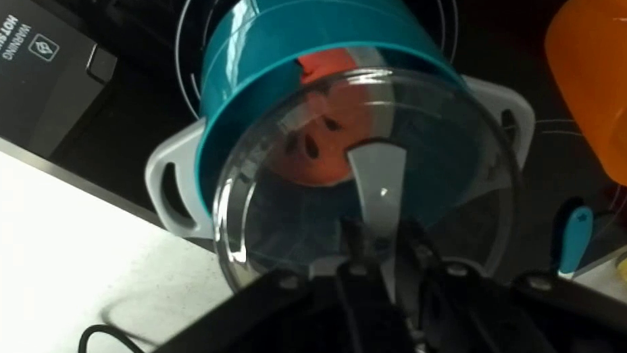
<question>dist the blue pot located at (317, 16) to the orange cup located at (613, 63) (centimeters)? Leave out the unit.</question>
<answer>12.8</answer>
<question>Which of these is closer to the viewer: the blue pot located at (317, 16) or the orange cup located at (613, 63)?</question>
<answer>blue pot</answer>
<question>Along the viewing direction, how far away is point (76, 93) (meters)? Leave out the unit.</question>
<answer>0.248</answer>
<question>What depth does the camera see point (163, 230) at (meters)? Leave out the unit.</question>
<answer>0.334</answer>
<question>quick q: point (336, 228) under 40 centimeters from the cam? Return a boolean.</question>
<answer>true</answer>
